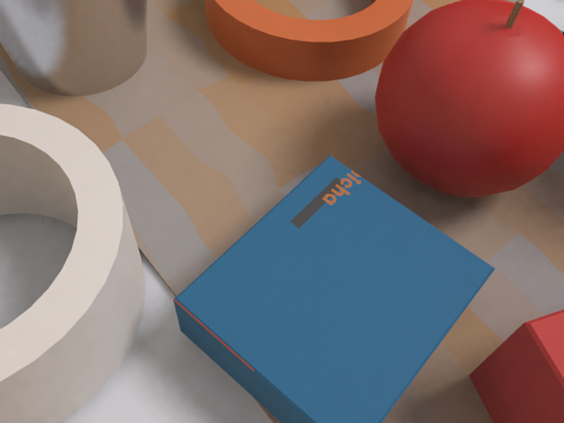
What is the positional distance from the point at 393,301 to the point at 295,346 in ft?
0.116

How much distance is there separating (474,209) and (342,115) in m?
0.073

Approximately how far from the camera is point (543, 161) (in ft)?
0.670

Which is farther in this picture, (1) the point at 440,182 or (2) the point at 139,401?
(1) the point at 440,182

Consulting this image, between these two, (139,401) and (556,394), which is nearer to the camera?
(556,394)

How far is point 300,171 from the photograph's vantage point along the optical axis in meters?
0.246

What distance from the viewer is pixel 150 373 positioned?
0.197 m

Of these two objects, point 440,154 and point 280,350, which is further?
point 440,154

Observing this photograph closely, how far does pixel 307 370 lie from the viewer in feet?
0.559

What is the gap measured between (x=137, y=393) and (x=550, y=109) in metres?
0.169

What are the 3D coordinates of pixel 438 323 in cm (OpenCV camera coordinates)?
(4.9, 3.6, 18.1)

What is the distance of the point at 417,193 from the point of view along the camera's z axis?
244 mm

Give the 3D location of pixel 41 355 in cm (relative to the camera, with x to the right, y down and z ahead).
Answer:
(-6.2, 3.7, 14.8)

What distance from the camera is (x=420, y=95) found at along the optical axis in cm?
20.0

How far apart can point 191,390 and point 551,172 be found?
180mm

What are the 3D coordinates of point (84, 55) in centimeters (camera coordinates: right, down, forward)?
(-8.3, -6.6, 24.2)

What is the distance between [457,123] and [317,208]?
5.6 cm

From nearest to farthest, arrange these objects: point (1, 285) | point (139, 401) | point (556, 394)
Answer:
1. point (556, 394)
2. point (139, 401)
3. point (1, 285)

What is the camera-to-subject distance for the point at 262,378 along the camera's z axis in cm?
16.9

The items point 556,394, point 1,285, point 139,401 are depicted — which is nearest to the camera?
point 556,394

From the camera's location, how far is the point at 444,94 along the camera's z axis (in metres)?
0.195

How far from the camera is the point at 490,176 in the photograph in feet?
0.672

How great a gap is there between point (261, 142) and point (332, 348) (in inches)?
4.35
